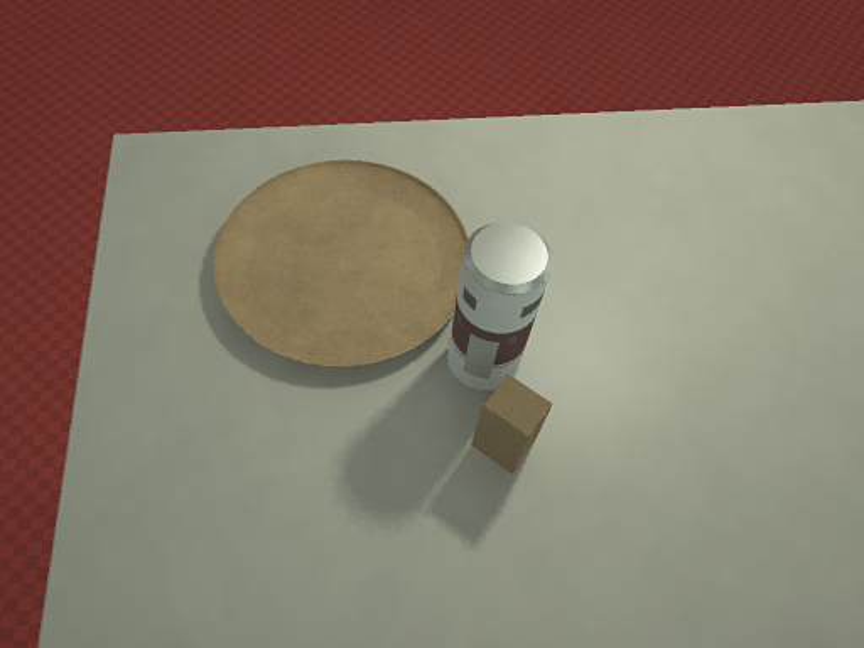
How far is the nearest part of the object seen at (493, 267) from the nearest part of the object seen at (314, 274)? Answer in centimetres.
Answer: 1.0
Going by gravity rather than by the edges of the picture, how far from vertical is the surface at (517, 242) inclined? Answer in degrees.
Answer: 90
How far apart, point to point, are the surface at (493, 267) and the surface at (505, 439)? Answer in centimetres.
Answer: 11.5
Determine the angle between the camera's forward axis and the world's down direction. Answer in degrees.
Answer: 32
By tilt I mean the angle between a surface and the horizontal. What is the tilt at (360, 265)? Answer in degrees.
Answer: 0
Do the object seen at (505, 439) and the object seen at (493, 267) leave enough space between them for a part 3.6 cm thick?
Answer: no
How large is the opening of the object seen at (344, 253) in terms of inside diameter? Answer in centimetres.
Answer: 19.7
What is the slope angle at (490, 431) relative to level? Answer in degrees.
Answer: 90
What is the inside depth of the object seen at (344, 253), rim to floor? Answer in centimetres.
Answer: 1.3
